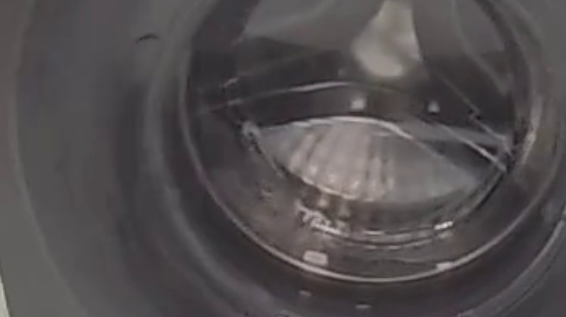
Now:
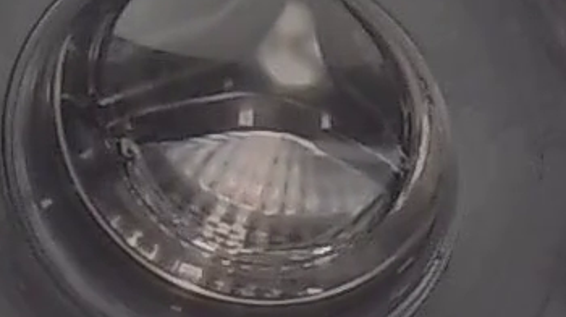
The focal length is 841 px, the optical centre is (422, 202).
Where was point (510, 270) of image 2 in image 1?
out of view
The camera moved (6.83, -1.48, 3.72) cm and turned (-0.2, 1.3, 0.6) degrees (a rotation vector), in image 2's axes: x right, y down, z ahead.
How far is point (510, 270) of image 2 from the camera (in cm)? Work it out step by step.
Match in image 1: out of view, so can't triangulate
Depth by eye ≈ 51.9 cm
